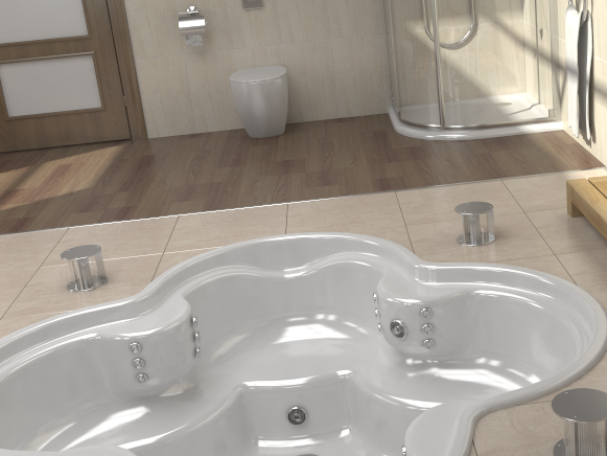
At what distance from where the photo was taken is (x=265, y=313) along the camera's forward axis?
3836 mm

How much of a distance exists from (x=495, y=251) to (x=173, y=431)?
1.32 m

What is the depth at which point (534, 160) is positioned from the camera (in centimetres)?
450

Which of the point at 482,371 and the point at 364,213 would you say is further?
the point at 364,213

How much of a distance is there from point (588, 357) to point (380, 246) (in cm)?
121

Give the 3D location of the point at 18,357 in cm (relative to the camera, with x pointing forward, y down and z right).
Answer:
(319, 43, -94)

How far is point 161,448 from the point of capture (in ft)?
10.7

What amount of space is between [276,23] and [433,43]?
1.18m

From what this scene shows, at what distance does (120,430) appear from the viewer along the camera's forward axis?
333 cm

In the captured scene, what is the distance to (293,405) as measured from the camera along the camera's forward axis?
353cm

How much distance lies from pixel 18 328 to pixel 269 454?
3.31ft

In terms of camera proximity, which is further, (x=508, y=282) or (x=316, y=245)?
(x=316, y=245)

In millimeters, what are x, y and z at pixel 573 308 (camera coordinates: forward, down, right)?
(2968, 262, 880)

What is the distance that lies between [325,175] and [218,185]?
54 centimetres

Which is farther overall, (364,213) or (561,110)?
(561,110)

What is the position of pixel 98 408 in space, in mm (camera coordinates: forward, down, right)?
(3363, 634, -716)

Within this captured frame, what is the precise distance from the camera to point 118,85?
5860mm

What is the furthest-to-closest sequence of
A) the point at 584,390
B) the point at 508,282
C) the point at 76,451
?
the point at 508,282 → the point at 76,451 → the point at 584,390

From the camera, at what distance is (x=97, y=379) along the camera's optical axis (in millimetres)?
3345

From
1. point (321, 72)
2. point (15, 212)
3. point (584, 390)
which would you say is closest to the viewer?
point (584, 390)

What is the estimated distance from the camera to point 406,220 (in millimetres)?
3883

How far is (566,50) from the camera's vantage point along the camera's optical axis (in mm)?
4475

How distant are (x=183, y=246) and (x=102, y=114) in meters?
2.29
